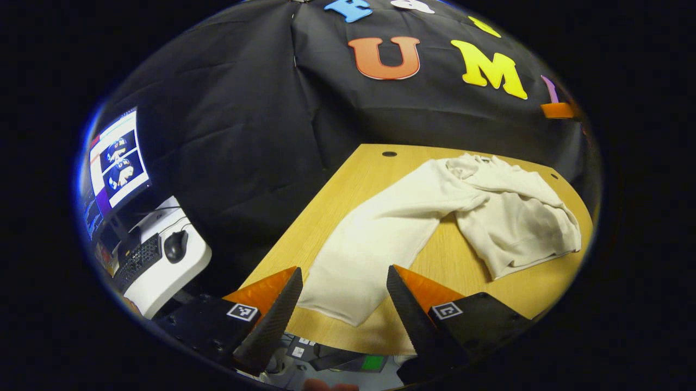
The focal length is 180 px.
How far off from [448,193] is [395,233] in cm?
15.8

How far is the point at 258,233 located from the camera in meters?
0.73

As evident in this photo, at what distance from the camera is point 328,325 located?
0.451ft

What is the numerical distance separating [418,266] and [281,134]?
0.71 meters

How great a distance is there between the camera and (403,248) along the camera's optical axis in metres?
0.22

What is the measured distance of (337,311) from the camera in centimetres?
15.0

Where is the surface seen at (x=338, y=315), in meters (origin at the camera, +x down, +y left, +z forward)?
(0.142, 0.009, 0.146)

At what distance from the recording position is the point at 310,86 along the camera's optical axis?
621 mm

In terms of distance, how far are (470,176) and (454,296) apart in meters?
0.38

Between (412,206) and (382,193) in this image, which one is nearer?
(412,206)

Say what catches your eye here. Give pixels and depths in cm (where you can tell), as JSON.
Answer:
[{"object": "wooden table", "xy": [348, 184], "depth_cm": 39.5}, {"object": "keyboard", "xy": [136, 260]}, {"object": "white side desk", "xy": [162, 271]}, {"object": "cream sweatshirt", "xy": [516, 217]}, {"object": "monitor", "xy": [116, 157]}, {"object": "mouse", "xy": [175, 246]}]

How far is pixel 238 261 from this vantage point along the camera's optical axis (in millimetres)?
708

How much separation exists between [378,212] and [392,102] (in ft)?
1.92

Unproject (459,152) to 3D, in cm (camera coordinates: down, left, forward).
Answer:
(-21.9, -46.8, 59.1)

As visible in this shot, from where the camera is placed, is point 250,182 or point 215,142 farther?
point 250,182

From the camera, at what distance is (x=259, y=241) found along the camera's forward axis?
0.75 meters

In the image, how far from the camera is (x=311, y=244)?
0.24 m

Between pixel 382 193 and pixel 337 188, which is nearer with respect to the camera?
pixel 382 193
